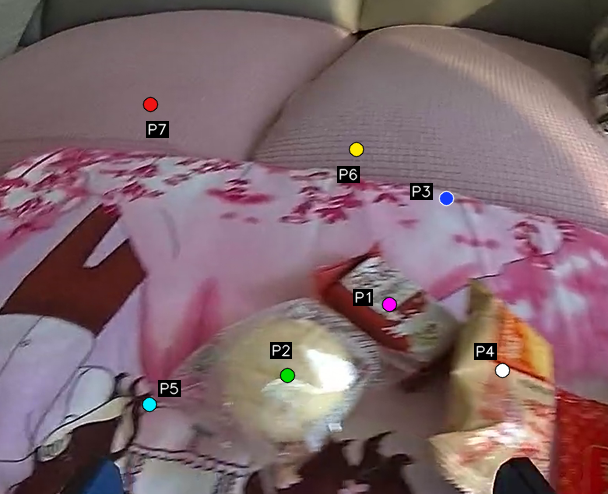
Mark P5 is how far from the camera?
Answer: About 0.209 m.
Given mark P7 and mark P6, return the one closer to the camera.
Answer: Mark P6, by the look of it.
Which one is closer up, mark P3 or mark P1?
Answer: Should be mark P1.
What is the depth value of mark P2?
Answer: 0.179 m from the camera.
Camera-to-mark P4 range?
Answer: The camera is 0.186 m from mark P4.
